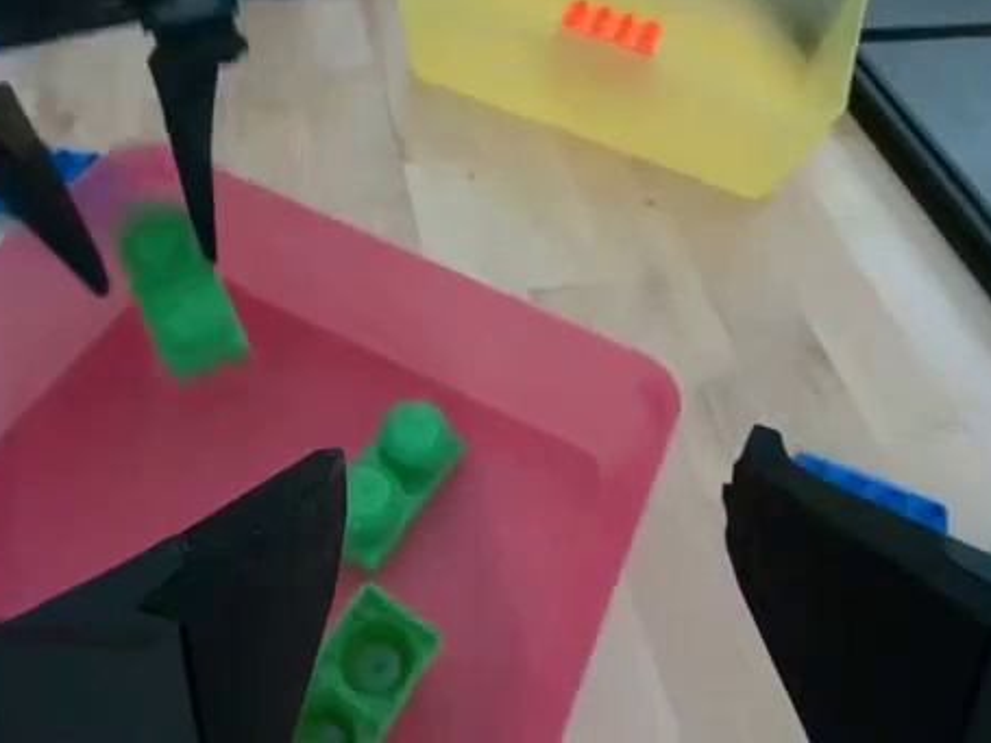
From what you can see on screen, is the pink tray at pixel (5, 456) up or down from the green two-stud brick at pixel (179, 293)? Down
To get to the pink tray at pixel (5, 456), must the green block at pixel (401, 467) move right or left in the picture? Left
Across the image, toward the green two-stud brick at pixel (179, 293), which way does the pink tray at pixel (5, 456) need to go? Left or right? Right
With the green two-stud brick at pixel (179, 293) as the fixed target, is the green block at pixel (401, 467) moved down or up in the image? Up
Quick one: the green two-stud brick at pixel (179, 293) wider than 5 centimetres? No
